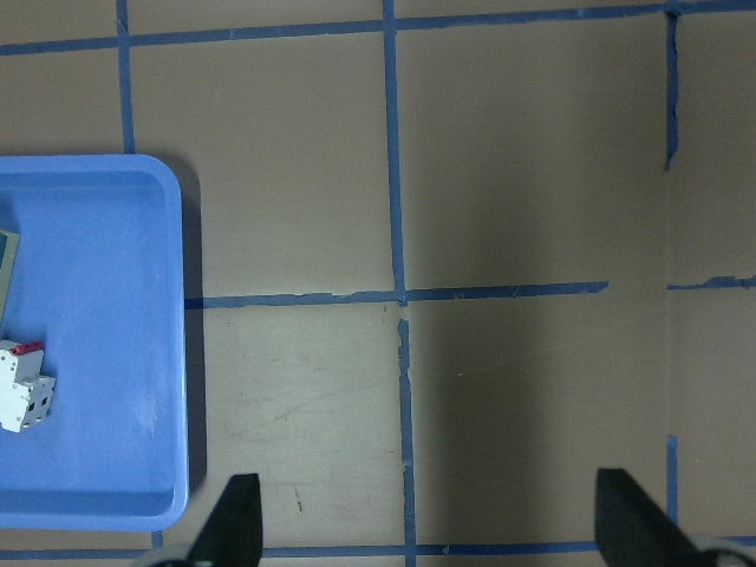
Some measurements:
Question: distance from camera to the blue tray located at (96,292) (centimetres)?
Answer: 50.2

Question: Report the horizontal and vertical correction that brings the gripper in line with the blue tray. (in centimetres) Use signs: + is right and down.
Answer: -27.5, -1.5

